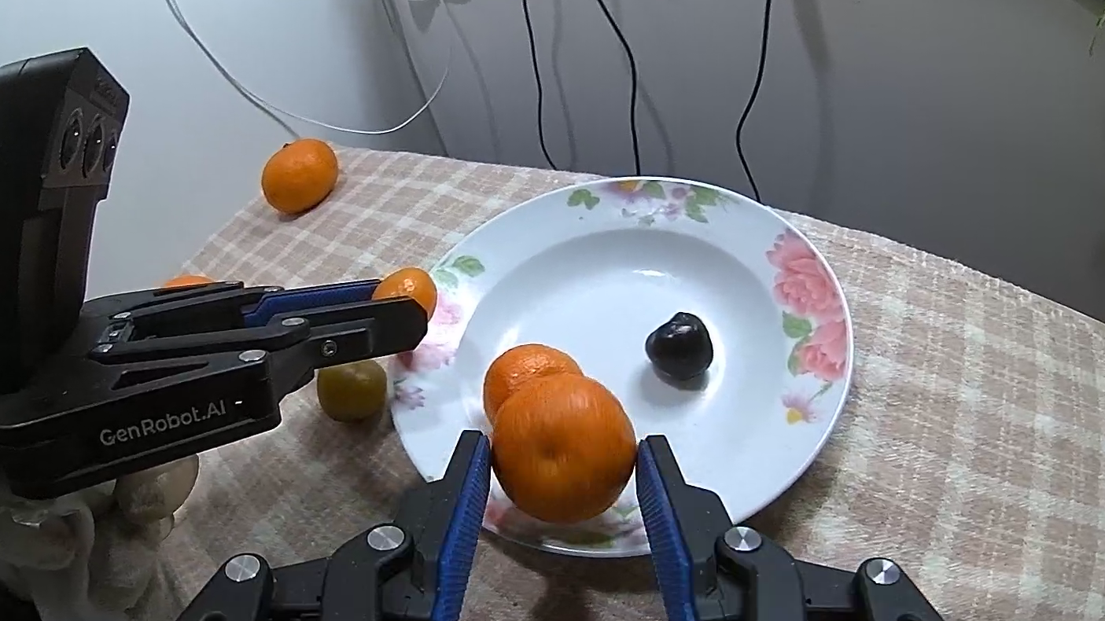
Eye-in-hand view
the mandarin at pixel [565, 446]_width = 35 millimetres
camera range to the white floral plate at pixel [579, 269] = 230 millimetres
